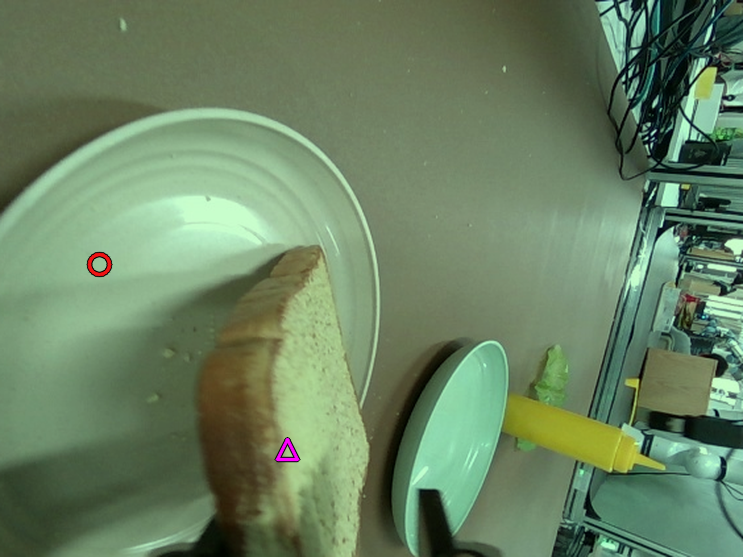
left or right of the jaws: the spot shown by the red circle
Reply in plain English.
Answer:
Left, no doubt.
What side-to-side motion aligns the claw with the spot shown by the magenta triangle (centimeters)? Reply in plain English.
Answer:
For the spot shown by the magenta triangle: 0.7 centimetres to the left.
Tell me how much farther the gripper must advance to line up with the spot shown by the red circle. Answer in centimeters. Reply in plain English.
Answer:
0.6 centimetres along the approach axis.
